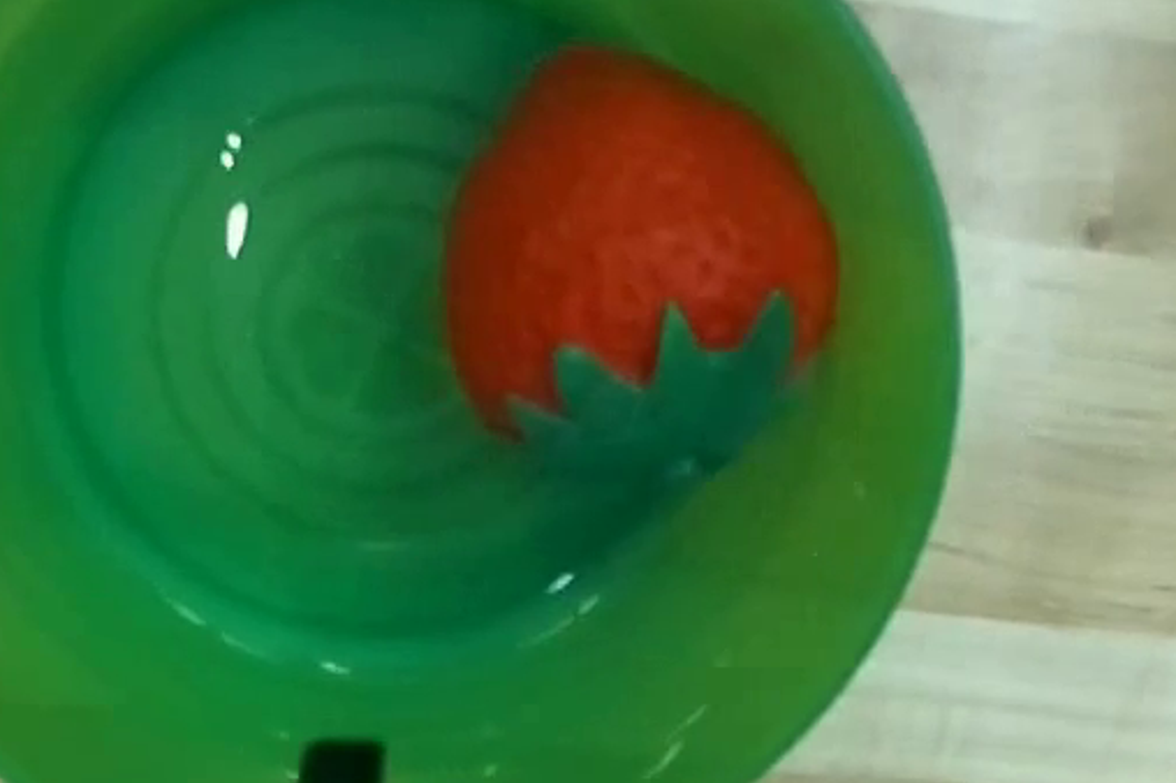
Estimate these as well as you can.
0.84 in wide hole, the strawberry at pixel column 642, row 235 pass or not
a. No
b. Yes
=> a
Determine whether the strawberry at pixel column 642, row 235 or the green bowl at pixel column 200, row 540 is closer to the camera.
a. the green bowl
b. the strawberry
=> b
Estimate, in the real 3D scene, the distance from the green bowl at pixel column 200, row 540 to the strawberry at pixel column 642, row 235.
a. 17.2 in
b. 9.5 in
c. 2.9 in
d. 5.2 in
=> c
